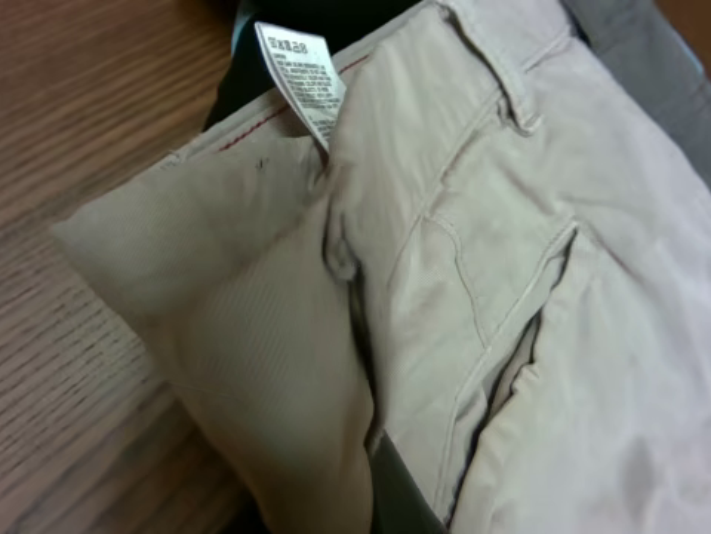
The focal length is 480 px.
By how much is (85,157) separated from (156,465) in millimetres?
126

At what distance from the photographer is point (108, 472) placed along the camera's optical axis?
17.2 centimetres

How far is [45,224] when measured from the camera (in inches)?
7.15

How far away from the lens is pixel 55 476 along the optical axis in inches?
6.52

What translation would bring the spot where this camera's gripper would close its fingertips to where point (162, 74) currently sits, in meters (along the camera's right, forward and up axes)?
(-0.082, 0.116, 0.121)

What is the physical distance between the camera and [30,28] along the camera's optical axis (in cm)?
19.5

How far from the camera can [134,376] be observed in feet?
0.595

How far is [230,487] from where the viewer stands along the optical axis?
0.606 feet

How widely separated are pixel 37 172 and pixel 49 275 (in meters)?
0.042

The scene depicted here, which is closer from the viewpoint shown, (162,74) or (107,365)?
(107,365)

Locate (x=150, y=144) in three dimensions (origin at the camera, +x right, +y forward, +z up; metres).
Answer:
(-0.088, 0.202, 0.053)

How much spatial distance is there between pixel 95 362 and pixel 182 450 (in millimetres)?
47

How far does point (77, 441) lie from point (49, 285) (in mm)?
59

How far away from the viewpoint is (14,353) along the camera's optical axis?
16.9cm

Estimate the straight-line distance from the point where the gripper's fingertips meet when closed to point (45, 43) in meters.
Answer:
0.207

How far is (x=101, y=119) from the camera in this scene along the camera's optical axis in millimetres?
197

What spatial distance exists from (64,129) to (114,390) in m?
0.108

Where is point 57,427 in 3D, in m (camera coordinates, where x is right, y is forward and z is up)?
(-0.109, 0.169, -0.058)

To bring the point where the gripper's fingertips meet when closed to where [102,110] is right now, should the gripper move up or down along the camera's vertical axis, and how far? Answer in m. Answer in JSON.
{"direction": "up", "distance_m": 0.101}

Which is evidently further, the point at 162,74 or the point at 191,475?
the point at 162,74

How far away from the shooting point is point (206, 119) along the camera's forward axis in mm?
198

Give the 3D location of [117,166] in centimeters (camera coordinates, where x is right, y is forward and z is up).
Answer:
(-10.0, 19.6, 4.2)

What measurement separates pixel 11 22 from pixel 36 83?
0.096 ft
